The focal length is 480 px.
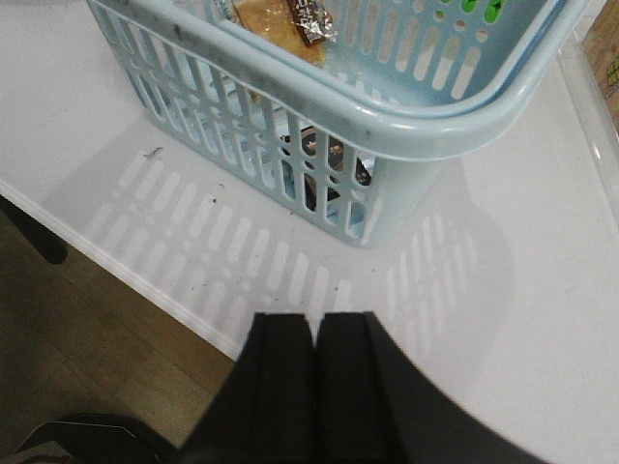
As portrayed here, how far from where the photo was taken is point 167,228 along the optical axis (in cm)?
38.5

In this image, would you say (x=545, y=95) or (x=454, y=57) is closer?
(x=454, y=57)

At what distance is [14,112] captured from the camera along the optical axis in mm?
439

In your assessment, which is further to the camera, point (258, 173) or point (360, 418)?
point (258, 173)

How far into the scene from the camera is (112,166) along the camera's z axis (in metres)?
0.413

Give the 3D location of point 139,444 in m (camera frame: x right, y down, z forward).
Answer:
(-0.366, 0.490, 1.054)

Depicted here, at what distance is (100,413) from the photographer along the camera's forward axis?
3.559ft

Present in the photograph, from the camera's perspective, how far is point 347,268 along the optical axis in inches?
14.69

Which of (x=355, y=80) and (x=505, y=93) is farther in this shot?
(x=355, y=80)

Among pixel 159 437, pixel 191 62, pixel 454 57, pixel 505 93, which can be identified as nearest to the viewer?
pixel 505 93

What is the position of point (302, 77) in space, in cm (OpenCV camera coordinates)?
(-0.2, -6.4, 21.3)

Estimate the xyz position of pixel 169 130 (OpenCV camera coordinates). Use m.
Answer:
(-0.120, -0.079, 0.420)

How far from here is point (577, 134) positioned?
1.467ft

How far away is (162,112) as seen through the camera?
1.306ft

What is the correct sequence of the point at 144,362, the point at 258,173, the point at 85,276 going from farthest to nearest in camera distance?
the point at 85,276 > the point at 144,362 > the point at 258,173

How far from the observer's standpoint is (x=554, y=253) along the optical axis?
1.265 ft

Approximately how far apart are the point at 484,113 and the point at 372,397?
0.519 feet

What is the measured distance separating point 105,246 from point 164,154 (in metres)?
0.096

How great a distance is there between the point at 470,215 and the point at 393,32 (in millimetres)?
172

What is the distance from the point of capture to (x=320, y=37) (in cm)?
41.8

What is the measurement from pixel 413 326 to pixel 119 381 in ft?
3.178

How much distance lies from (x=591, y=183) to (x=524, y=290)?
12.9 centimetres

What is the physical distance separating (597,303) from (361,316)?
1.086 feet
